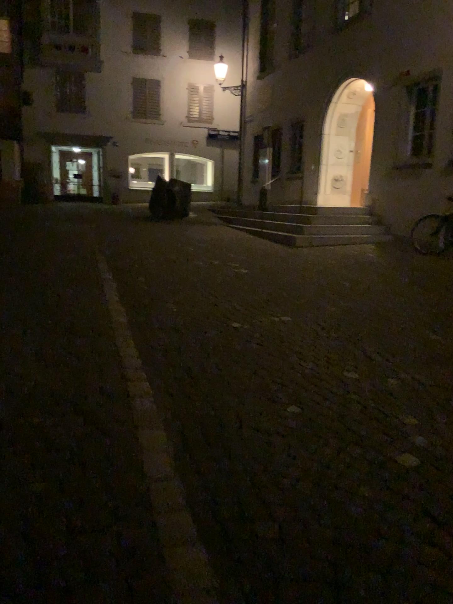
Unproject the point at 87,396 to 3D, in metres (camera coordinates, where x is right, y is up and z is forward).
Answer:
(-0.81, -0.59, 2.93)

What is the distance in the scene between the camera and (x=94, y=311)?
180 inches

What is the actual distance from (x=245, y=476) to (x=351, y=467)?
1.69ft

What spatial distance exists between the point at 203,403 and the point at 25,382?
108cm

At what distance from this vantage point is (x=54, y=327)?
4098mm

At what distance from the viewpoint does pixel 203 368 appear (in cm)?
352

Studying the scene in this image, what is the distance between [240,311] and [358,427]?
2.24 metres

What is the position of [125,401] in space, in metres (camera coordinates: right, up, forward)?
(-0.58, -0.61, 2.91)

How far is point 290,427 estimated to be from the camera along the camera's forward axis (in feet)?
8.96

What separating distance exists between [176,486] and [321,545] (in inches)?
25.5

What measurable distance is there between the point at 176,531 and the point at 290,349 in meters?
2.19

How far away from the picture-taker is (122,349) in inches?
148

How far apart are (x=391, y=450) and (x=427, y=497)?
384 mm

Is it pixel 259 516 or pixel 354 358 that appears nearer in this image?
pixel 259 516

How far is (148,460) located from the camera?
233cm

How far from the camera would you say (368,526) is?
193 cm

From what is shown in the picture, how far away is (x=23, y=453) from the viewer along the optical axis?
2316 millimetres

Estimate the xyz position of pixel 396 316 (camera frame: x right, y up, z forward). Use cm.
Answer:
(167, -20, 491)

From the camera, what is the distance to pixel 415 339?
4273 millimetres
